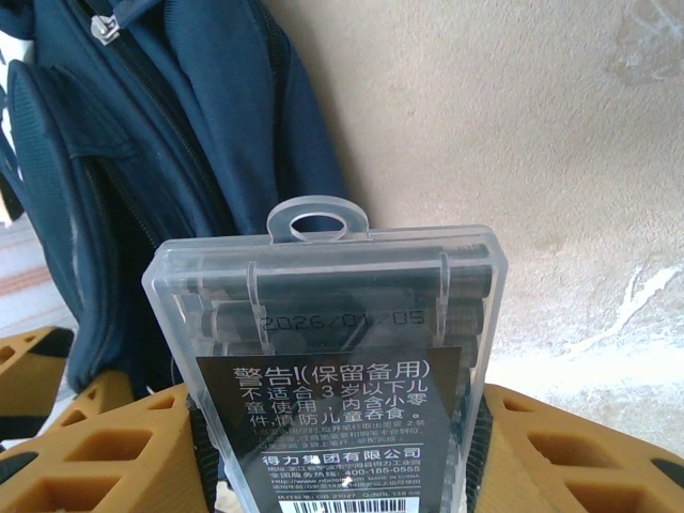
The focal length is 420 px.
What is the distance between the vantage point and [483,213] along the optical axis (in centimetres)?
16.3

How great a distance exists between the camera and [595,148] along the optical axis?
130 millimetres

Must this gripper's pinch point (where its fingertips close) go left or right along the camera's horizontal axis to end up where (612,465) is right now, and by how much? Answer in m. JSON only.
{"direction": "right", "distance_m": 0.040}

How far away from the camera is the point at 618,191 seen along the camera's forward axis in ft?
0.43

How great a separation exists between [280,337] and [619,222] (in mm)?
120

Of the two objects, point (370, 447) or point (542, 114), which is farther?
point (542, 114)

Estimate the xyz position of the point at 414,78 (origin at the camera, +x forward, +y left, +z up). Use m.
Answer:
(0.163, -0.028, 0.069)

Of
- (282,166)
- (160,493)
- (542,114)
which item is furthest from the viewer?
(282,166)

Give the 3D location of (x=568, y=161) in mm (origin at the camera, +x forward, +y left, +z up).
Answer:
(137, -74, 31)

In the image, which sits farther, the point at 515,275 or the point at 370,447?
the point at 515,275

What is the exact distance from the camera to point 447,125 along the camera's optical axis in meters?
0.16

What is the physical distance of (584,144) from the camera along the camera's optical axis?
0.433 feet

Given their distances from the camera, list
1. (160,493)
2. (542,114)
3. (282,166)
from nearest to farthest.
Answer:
(160,493), (542,114), (282,166)

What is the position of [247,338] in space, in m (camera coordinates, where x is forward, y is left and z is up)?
(0.069, 0.016, -0.014)

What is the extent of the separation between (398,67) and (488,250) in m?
0.13

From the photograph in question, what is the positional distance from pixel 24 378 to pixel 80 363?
45 mm

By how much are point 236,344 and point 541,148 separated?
0.401ft

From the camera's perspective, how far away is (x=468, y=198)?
0.17 meters

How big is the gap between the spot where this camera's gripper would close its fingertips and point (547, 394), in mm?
116

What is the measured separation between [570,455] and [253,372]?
5.7 cm

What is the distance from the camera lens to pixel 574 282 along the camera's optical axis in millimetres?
149

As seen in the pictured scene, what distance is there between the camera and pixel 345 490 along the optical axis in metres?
0.09

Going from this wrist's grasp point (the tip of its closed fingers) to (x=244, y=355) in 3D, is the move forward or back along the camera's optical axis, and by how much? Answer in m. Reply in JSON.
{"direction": "back", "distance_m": 0.022}

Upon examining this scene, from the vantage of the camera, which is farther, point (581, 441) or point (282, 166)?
point (282, 166)

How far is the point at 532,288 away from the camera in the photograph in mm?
160

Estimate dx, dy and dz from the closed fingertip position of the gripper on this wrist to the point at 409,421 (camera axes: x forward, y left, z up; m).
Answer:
(-0.015, -0.011, 0.004)

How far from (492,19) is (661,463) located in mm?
133
